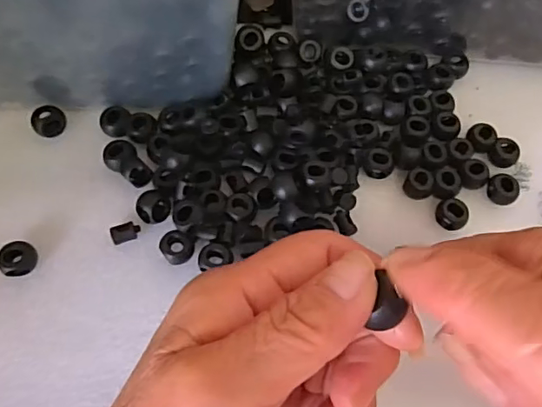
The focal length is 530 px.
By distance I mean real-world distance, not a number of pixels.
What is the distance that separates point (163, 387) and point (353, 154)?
21.9 centimetres

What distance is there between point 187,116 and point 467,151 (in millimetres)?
177

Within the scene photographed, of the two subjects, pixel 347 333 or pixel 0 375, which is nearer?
pixel 347 333

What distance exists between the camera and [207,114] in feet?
1.081

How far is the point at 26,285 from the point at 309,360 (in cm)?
22.1

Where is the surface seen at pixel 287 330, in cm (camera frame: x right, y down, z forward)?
(0.5, 3.4, 14.4)

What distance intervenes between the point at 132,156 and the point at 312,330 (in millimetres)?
212

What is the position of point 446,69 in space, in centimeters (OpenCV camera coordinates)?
(12.0, -9.2, 35.0)

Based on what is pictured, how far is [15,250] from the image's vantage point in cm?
30.2

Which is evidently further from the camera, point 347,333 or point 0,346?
point 0,346

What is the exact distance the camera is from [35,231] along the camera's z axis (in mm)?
315

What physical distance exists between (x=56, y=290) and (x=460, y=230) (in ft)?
0.778

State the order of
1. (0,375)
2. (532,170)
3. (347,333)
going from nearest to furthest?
(347,333), (0,375), (532,170)

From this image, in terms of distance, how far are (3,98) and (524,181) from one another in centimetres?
34.2

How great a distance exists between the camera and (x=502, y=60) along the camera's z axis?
37.6 centimetres

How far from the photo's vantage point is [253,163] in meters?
0.324

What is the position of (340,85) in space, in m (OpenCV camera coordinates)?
(0.047, -0.078, 0.344)

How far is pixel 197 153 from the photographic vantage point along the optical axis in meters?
0.326

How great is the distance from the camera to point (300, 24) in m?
0.357

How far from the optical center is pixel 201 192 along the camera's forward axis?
31.3 centimetres

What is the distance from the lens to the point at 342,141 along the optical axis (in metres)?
0.314

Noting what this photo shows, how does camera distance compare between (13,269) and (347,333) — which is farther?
(13,269)

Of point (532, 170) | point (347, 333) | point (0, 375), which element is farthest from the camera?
point (532, 170)
